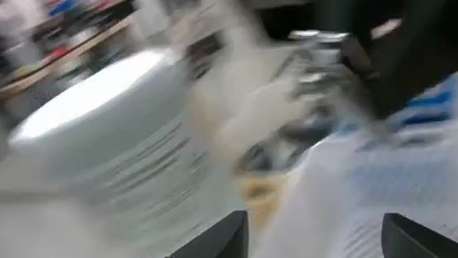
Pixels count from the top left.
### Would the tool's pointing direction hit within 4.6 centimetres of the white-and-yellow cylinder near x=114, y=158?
no

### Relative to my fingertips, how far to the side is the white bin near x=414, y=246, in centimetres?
2.1 centimetres right

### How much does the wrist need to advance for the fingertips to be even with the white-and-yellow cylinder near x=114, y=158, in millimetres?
~100 millimetres

